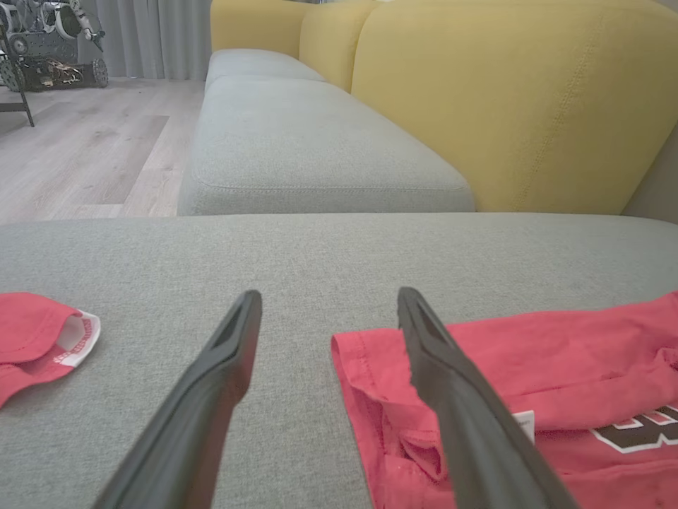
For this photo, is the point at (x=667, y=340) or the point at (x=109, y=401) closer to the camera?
point at (x=109, y=401)
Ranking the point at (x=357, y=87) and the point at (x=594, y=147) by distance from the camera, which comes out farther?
point at (x=357, y=87)
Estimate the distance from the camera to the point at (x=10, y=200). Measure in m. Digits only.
1.077
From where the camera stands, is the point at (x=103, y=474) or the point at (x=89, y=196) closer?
point at (x=103, y=474)
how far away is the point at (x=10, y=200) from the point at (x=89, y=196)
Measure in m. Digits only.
0.238
